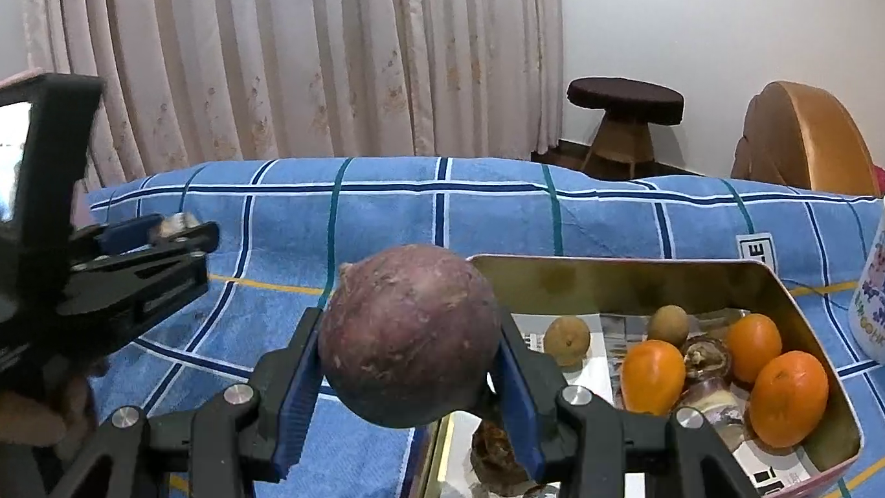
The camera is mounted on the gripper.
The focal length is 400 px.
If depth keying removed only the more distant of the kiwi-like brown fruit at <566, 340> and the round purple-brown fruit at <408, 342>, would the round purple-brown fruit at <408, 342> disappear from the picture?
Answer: No.
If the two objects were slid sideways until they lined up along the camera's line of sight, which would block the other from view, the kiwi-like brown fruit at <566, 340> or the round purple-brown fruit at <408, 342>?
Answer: The round purple-brown fruit.
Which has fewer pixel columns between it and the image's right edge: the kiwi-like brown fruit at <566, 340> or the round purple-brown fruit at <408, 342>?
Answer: The kiwi-like brown fruit.
